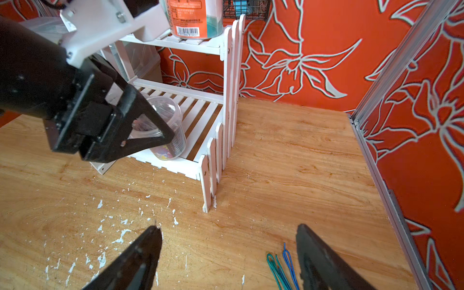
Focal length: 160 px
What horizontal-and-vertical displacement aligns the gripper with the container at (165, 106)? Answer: left by 88 millimeters, up by 27 millimeters
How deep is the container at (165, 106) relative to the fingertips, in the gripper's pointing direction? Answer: 161 millimeters
